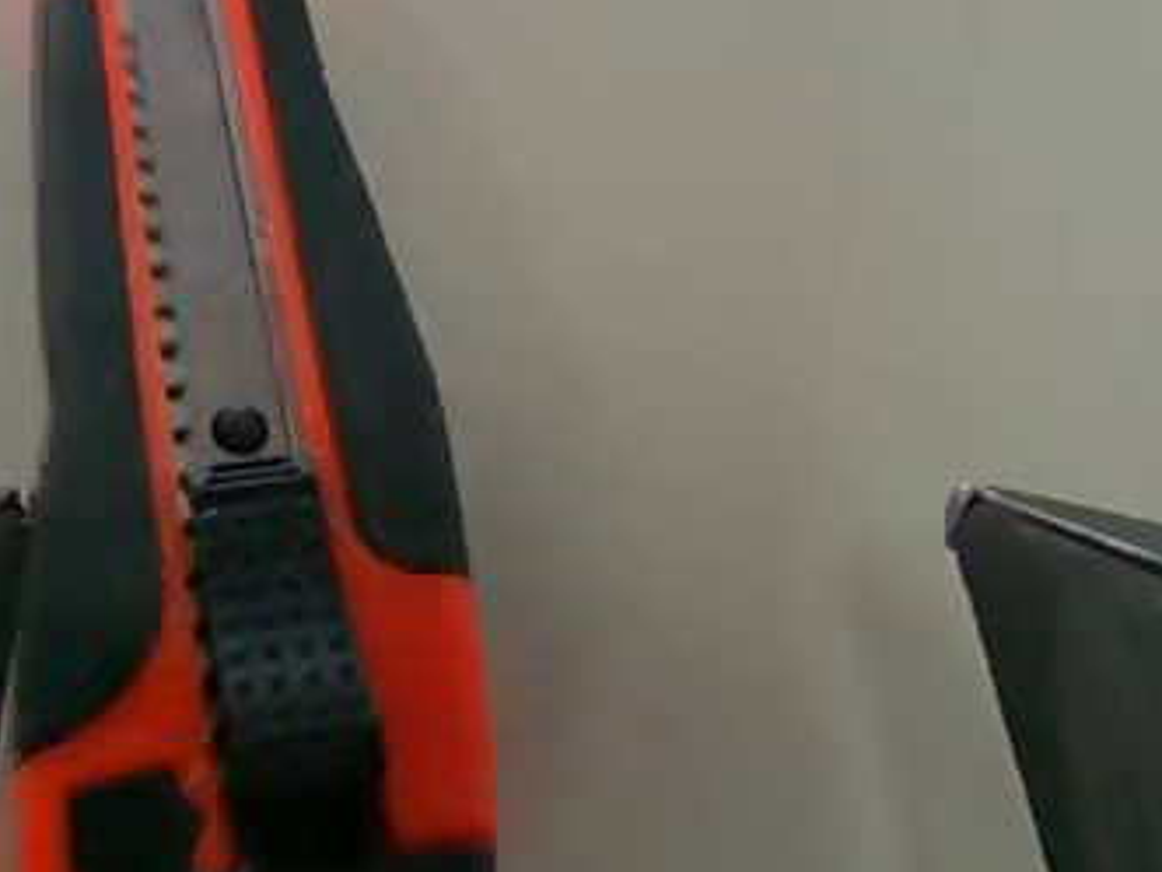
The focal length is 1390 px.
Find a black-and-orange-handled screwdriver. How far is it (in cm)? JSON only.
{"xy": [250, 793], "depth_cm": 9.4}
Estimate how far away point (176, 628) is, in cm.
10.0
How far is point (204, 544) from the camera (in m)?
0.10
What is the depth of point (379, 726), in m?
0.10
